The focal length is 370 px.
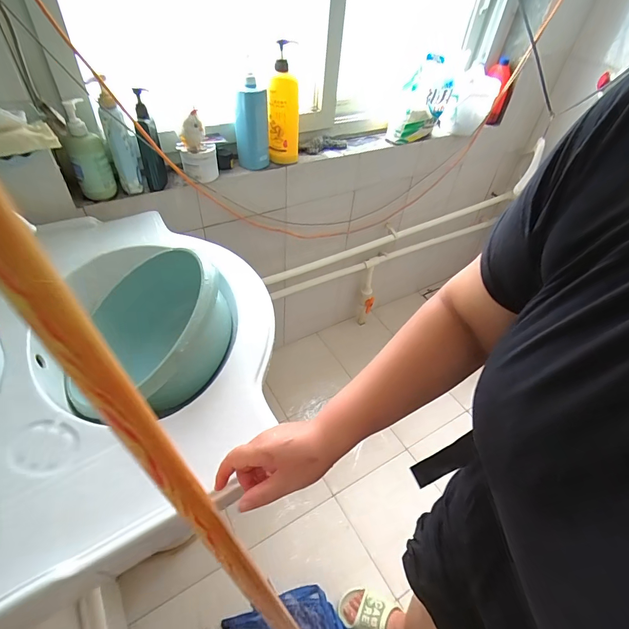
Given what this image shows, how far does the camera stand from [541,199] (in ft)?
0.83

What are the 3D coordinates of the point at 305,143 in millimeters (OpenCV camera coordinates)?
(-26, -502, 1078)

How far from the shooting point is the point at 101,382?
242mm

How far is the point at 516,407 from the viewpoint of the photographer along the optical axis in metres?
0.23

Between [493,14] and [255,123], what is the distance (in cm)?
92.5

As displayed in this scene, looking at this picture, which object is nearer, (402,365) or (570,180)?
(570,180)

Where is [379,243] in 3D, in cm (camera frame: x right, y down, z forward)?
(24.1, -26.4, 136.5)

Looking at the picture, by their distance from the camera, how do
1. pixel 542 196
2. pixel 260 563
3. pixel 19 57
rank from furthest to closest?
pixel 260 563, pixel 19 57, pixel 542 196

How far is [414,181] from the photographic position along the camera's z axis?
1.29 m

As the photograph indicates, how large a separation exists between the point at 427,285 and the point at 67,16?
1.66m

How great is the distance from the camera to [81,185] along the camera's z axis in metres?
0.79

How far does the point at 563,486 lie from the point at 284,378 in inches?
50.32

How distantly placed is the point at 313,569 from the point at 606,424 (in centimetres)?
106.1

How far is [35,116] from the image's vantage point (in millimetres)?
653

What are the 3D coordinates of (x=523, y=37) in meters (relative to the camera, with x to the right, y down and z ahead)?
(0.701, -0.930, 1.234)

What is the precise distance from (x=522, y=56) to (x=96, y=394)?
1597 mm

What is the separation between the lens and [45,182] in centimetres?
71.2

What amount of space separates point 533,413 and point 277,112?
929 millimetres

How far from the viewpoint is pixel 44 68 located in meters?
0.65

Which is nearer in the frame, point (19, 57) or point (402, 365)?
point (402, 365)

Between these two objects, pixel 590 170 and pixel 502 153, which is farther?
pixel 502 153

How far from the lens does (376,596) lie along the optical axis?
97.5 centimetres

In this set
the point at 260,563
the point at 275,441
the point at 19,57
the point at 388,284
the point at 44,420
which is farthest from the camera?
the point at 388,284
